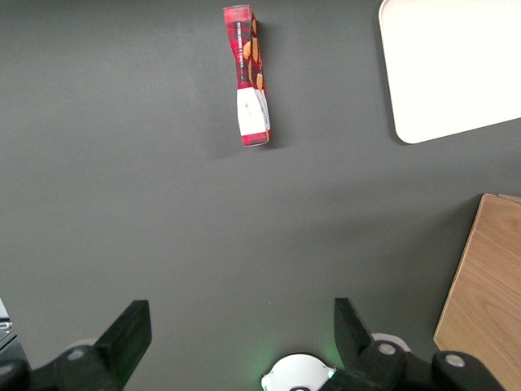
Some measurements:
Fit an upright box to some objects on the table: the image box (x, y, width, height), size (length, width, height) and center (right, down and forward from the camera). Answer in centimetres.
- red plaid snack package: [224, 5, 47, 142]; [20.3, 4.8, 11.8]; [-1.6, -19.5, 54.3] cm

